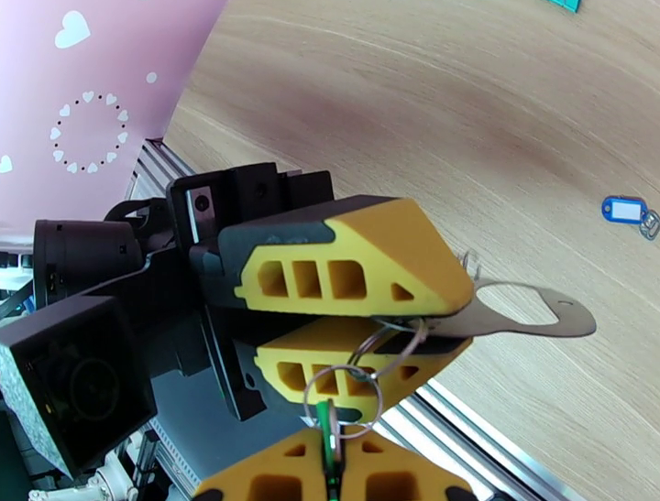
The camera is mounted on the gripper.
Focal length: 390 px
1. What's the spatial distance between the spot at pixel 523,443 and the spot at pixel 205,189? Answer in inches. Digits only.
14.1
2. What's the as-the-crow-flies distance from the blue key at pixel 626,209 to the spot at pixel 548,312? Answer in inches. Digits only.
4.8
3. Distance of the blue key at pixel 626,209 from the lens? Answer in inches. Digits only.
10.1
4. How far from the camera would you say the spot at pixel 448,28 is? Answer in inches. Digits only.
13.8
